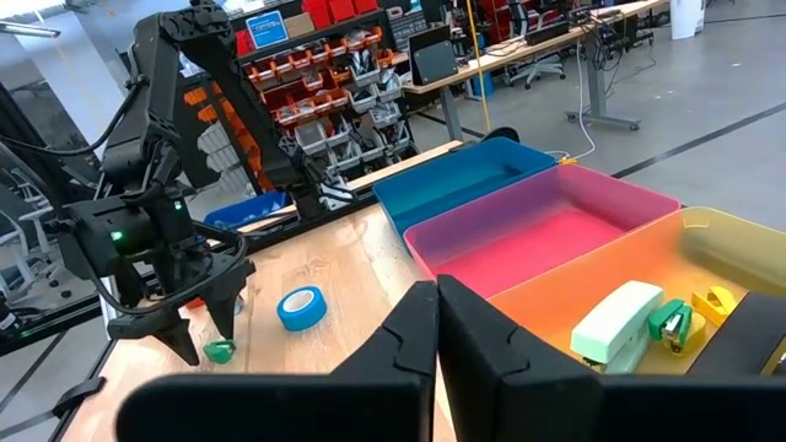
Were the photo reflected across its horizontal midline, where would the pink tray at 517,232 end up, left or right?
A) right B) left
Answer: A
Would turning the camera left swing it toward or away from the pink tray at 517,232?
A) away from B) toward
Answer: A
